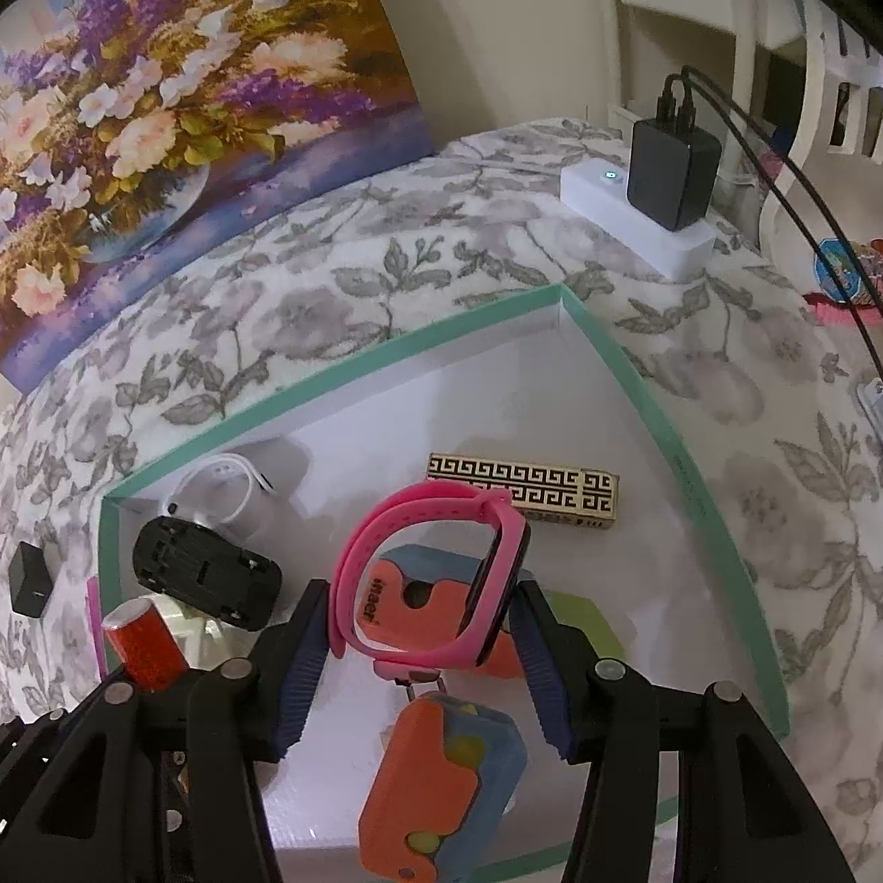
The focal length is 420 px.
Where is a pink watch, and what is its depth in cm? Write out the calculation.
Location: (435, 498)
Endpoints: (390, 678), (456, 482)
Size in pixels = sqrt((456 - 390)^2 + (678 - 482)^2) = 207 px
Real size: about 6.1 cm
Depth = focal length * real size / size in pixels = 420 * 6.1 / 207 = 12.4 cm
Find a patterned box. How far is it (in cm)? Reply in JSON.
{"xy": [563, 494], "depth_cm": 15.8}
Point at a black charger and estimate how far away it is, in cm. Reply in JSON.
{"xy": [680, 200], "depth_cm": 16.2}
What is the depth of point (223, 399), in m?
0.242
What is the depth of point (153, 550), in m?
0.164
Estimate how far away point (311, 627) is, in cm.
9.8
